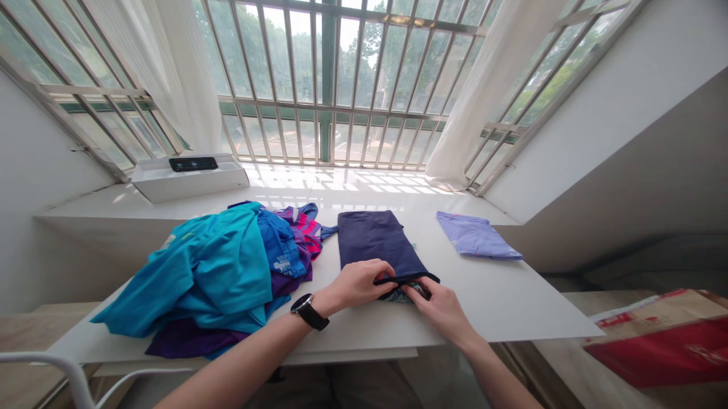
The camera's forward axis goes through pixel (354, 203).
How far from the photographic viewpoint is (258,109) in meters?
0.899

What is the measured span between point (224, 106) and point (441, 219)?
1308 millimetres

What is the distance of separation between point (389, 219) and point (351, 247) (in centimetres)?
18.6

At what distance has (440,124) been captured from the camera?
1030 mm

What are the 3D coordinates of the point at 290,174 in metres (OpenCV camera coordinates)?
(-0.456, -0.277, 1.252)

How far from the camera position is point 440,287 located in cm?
31.5

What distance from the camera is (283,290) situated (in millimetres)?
332

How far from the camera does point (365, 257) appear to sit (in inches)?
16.64

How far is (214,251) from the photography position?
1.031 ft

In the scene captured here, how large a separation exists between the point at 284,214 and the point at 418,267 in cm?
39.4

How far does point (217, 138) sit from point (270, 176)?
40.2 centimetres

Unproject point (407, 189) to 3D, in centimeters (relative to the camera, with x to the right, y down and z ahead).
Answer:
(29.2, -10.0, 97.2)

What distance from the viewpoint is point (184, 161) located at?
0.797m

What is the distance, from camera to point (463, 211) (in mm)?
1090

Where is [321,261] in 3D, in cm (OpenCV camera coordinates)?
(-8.1, 18.7, 42.9)

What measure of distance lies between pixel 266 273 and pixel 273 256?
40 millimetres

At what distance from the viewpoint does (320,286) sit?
363 millimetres
